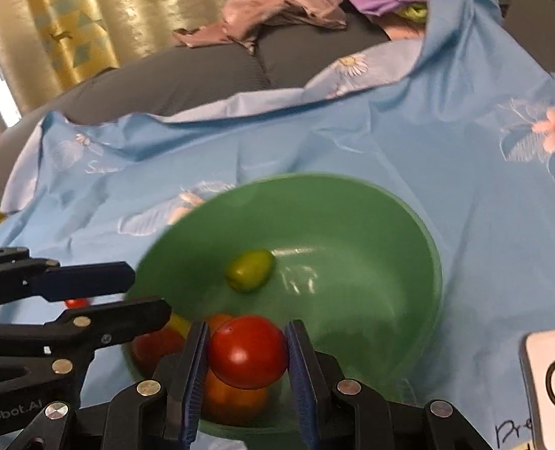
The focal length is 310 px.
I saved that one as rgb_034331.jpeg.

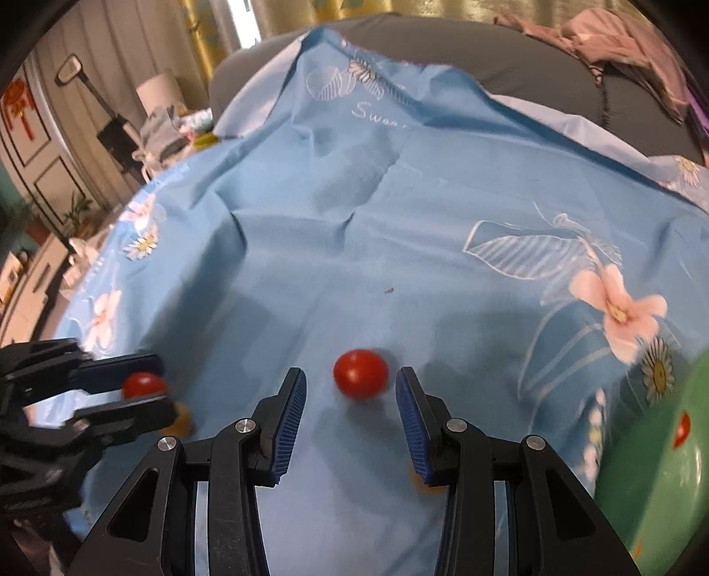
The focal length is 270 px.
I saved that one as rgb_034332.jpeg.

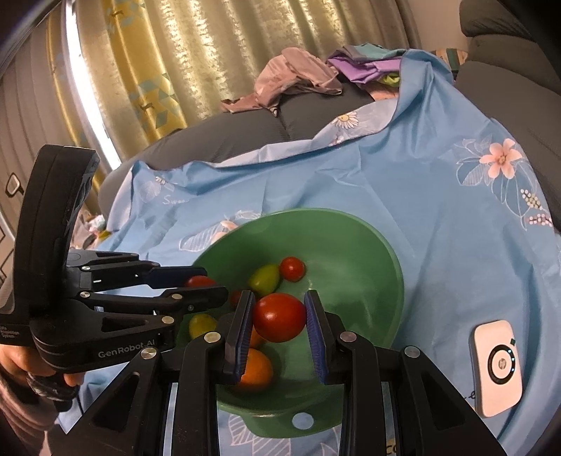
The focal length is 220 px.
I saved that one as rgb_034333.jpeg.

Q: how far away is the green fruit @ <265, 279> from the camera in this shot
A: The green fruit @ <265, 279> sits about 24.3 centimeters away.
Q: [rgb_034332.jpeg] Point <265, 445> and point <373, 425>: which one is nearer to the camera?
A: That would be point <265, 445>.
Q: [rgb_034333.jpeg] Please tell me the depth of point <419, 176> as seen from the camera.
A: Roughly 36.5 centimeters.
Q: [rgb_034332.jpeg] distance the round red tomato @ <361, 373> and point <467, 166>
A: It comes to 24.7 centimeters.
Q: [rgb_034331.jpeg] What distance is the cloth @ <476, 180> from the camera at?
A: Looks like 34.6 centimeters.
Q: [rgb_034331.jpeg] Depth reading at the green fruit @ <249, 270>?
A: 25.8 centimeters from the camera.
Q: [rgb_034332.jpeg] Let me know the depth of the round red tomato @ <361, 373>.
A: Its depth is about 13.3 centimeters.
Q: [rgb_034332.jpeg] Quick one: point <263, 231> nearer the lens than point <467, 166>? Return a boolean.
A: true
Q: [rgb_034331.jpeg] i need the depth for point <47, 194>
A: I'd estimate 52.4 centimeters.
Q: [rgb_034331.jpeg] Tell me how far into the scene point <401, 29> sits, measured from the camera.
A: It's 52.0 centimeters away.
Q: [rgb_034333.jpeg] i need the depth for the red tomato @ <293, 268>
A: Maybe 24.8 centimeters.
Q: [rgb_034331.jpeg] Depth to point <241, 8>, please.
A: It's roughly 52.3 centimeters from the lens.
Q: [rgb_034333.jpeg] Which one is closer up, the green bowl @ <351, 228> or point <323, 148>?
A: Should be the green bowl @ <351, 228>.
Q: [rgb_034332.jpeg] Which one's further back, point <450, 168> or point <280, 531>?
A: It would be point <450, 168>.
